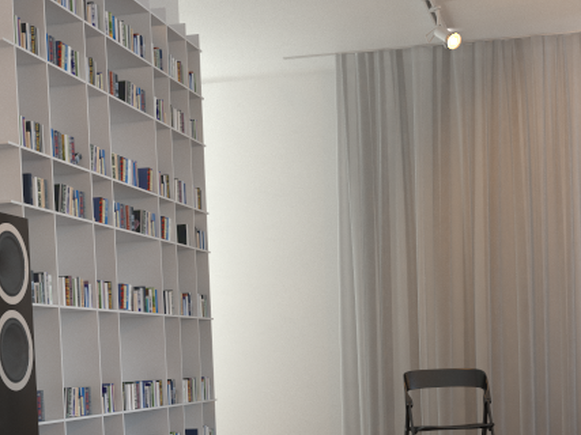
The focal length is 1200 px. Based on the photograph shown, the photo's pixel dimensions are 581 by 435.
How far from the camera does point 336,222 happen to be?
26.7ft

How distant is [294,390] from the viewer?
8097 millimetres

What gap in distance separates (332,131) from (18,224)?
15.1 feet

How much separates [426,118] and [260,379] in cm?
205

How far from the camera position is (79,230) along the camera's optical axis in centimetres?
461

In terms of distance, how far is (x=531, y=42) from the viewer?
7.60 meters

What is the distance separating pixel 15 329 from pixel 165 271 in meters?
1.80

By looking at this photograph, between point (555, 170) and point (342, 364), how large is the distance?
1.80 m

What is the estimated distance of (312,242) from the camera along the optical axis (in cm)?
818

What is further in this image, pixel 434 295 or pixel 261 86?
pixel 261 86

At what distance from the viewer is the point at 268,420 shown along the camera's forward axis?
8.12 m

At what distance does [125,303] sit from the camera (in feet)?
16.0

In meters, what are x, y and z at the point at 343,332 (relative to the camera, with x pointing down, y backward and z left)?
(0.73, -7.71, -0.34)

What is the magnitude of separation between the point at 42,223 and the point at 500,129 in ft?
13.2

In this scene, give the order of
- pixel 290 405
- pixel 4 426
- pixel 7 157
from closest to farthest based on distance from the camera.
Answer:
pixel 4 426 → pixel 7 157 → pixel 290 405

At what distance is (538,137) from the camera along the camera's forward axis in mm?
7513

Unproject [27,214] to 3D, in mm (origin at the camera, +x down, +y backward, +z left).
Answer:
(-6, -4275, 910)

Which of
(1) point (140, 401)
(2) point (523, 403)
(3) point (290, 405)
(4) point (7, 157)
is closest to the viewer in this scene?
(4) point (7, 157)

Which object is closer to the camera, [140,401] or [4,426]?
[4,426]

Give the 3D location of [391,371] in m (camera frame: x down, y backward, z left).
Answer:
(0.97, -7.60, -0.64)

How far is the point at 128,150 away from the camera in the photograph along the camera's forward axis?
17.6ft

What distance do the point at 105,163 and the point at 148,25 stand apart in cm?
84

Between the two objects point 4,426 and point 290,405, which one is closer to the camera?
point 4,426
